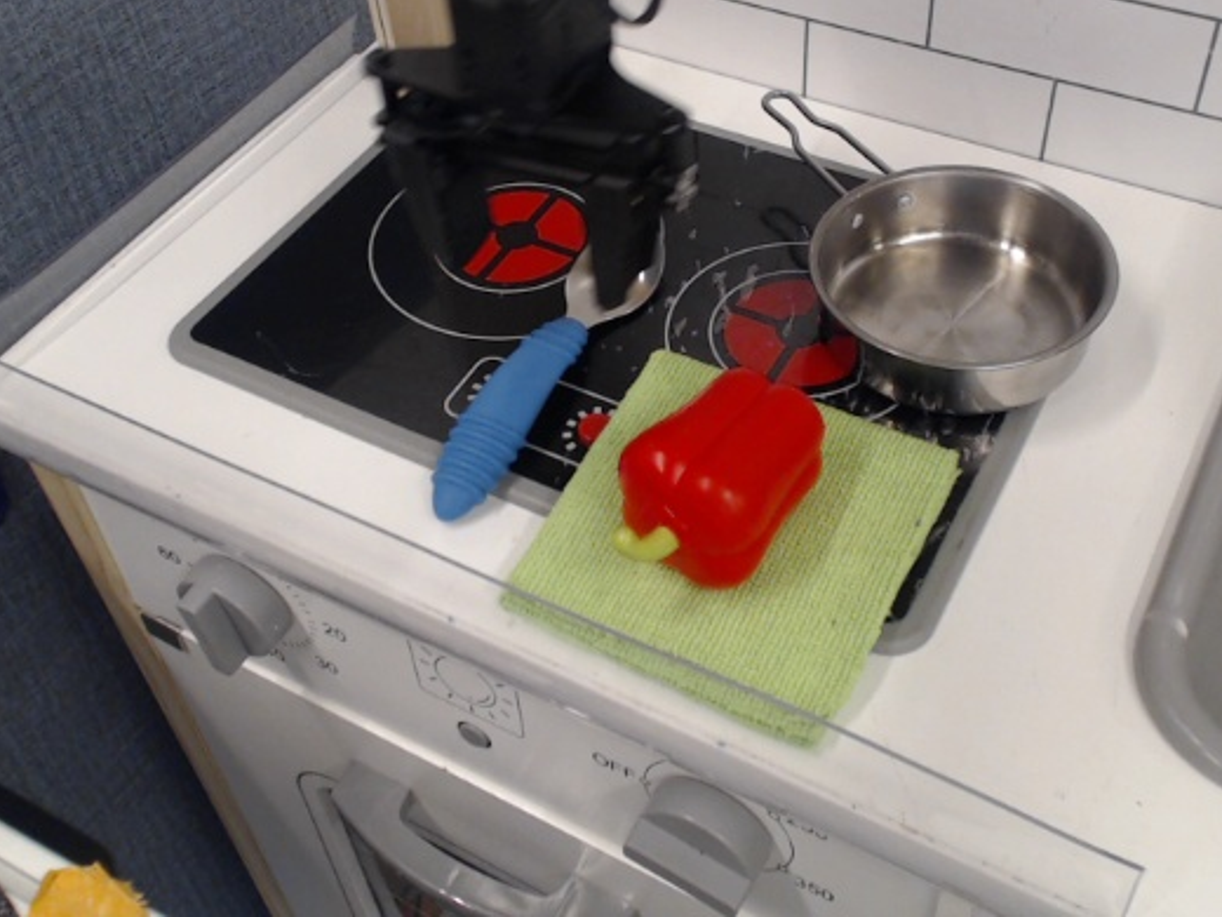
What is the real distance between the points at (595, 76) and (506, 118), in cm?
3.0
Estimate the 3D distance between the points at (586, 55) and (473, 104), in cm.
3.5
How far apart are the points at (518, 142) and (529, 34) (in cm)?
4.6
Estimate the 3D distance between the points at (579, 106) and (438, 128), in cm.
5.2
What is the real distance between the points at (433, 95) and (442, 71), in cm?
0.9
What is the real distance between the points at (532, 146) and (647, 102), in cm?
3.9
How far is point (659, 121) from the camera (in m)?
0.391
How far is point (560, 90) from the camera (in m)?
0.397
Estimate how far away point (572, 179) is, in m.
0.414
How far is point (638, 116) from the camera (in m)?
0.393
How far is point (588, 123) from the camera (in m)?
0.393
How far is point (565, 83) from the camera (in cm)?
39.9
